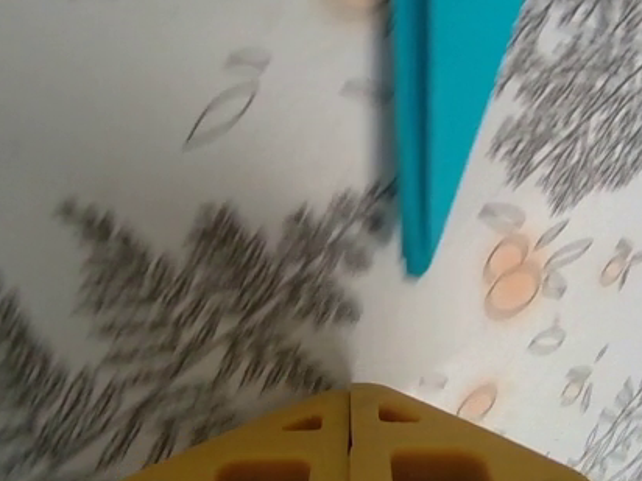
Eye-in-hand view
* **camera depth of the spot at (x=366, y=237):** 8 cm
* **spatial distance the spot at (x=519, y=282) to the spot at (x=633, y=114):** 3 cm
* **d(the spot at (x=564, y=181), the spot at (x=324, y=111)):** 5 cm
* **the spot at (x=334, y=361) depth estimate:** 9 cm
* **est. distance the spot at (x=366, y=237) to the spot at (x=334, y=361):** 2 cm
